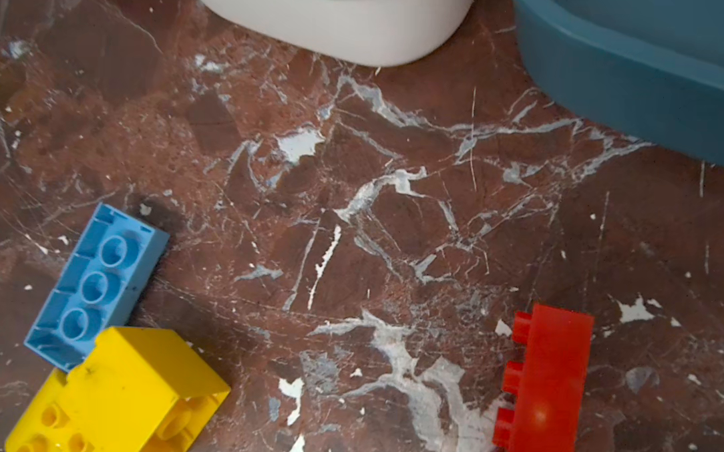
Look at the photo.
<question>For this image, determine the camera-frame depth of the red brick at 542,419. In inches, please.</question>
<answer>5.1 in</answer>
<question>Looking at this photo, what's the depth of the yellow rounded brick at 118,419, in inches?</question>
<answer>6.9 in</answer>
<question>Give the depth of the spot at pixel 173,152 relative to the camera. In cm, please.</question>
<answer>23.5 cm</answer>
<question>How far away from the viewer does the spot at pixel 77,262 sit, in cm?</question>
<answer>22.2 cm</answer>
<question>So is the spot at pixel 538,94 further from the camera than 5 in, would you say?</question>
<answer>yes</answer>
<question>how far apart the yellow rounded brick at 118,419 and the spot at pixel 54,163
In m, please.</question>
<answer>0.138 m</answer>
